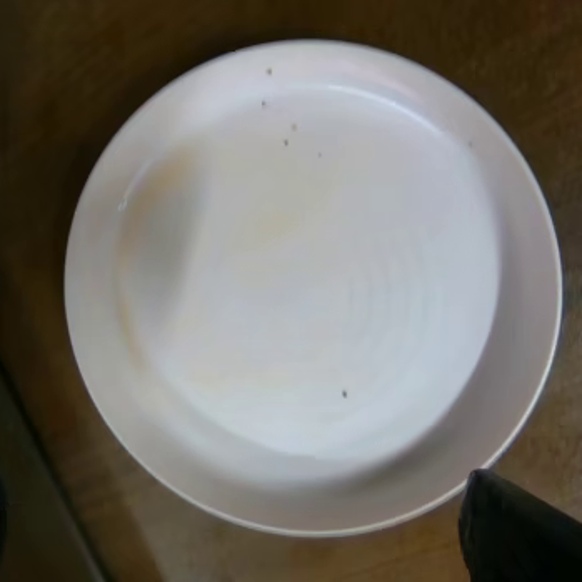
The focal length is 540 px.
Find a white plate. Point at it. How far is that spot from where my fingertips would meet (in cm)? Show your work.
Where the fingertips would meet: pixel (229, 495), depth ≈ 9.5 cm
White plate: pixel (314, 264), depth ≈ 22.9 cm
Forward = object depth − fingertip depth = 22.9 − 9.5 = 13.4 cm
Right of the fingertips ≈ 3.6 cm
Down from the fingertips ≈ -4.8 cm
Distance = √(forward² + right² + down²) = √(13.4² + 3.6² + (-4.8)²) = 14.7 cm
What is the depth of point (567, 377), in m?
0.209
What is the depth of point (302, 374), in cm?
23.7
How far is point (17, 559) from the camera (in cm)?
29.8
